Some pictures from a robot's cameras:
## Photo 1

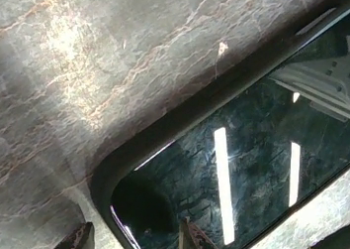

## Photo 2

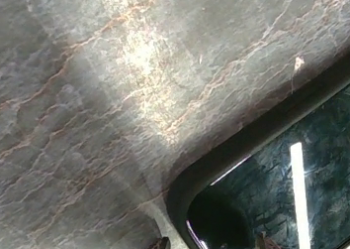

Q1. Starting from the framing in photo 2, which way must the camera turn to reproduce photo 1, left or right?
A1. right

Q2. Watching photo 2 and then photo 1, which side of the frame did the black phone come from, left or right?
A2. right

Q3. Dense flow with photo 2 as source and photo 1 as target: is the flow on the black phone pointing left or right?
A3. left

